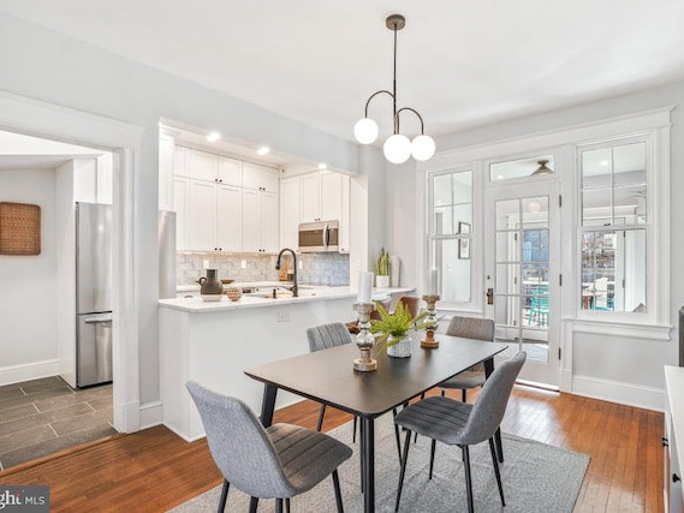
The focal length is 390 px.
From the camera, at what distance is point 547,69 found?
2888 mm

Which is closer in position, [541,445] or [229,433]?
[229,433]

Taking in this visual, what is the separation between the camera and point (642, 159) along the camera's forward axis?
11.0 ft

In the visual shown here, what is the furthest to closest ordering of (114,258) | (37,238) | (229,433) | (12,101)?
(37,238) > (114,258) > (12,101) > (229,433)

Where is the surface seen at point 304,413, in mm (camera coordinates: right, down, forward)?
(-305, 1298, 3239)

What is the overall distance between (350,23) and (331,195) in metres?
3.05

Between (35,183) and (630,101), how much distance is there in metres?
5.80

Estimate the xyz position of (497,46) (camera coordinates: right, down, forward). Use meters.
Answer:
(1.04, -1.40, 2.59)

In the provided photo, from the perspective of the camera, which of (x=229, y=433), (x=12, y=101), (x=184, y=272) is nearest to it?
(x=229, y=433)

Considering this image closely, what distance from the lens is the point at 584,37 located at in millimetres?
2466

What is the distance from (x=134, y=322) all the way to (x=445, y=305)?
3147mm

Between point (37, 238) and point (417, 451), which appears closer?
point (417, 451)

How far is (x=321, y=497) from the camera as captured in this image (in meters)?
2.08

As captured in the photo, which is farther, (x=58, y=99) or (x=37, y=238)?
(x=37, y=238)

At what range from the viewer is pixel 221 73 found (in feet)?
9.98

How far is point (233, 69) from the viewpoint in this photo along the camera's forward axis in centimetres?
296

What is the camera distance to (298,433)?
5.72 ft

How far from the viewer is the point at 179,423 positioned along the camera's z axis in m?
2.83

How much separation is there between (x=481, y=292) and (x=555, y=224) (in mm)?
1013

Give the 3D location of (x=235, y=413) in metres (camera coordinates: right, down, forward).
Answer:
(-0.34, 0.50, 1.24)

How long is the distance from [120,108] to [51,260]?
2426 millimetres

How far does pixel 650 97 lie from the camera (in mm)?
3242

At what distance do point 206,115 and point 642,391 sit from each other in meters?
4.37
